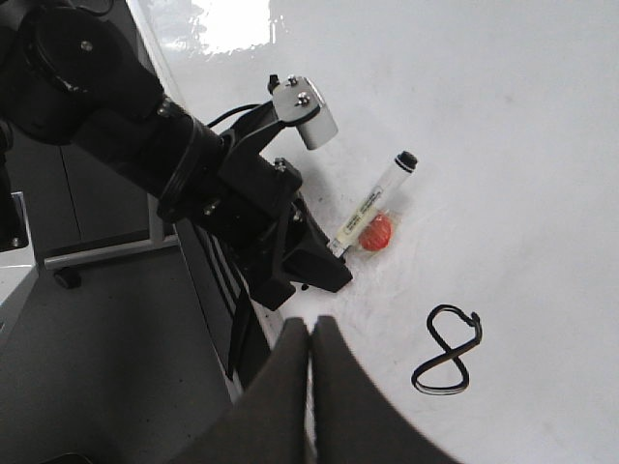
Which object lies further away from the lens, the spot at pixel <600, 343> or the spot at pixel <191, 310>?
the spot at pixel <191, 310>
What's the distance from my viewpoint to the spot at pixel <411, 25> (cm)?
~40.6 cm
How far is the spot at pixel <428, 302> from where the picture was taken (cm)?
~32.9 cm
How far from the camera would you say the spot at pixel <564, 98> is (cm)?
~31.8 cm
